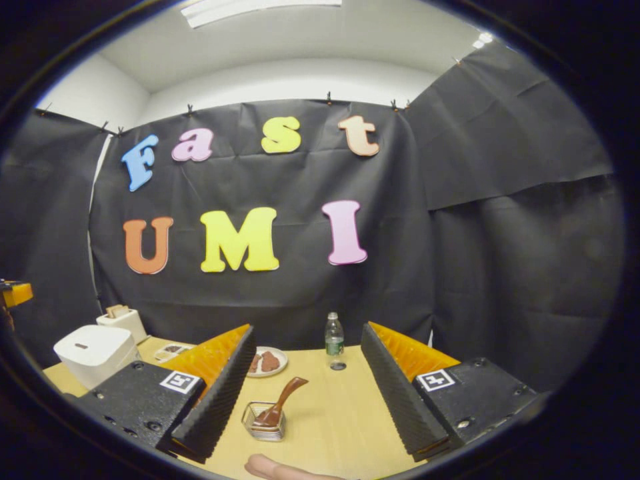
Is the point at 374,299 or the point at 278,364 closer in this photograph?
the point at 278,364

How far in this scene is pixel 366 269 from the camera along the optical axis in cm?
92.7

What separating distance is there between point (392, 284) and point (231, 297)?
0.723 metres

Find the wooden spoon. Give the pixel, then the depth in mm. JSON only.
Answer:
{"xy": [281, 399], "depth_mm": 319}

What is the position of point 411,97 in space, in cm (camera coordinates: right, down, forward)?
(68.5, -117.6, 111.4)

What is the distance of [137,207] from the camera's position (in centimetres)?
81.3

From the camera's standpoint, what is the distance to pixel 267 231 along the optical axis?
0.923 metres

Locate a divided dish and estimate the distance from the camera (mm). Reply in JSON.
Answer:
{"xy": [171, 349], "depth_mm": 631}

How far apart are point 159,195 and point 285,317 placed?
0.930 meters

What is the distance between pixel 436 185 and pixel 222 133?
1153 mm

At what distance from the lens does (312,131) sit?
1010mm

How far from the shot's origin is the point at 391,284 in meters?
0.925

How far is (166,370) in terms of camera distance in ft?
0.201

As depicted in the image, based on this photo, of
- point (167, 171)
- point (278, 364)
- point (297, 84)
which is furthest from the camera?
point (297, 84)

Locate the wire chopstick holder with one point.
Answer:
(263,432)

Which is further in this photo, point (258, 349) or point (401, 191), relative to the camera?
point (401, 191)

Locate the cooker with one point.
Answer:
(92,350)

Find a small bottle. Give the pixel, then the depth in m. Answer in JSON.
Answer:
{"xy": [334, 339], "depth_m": 0.628}

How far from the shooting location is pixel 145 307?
2.454 ft

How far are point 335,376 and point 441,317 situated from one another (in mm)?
600

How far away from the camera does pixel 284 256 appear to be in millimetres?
911

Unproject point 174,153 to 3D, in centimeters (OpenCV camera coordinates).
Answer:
(-78.8, -54.8, 88.4)
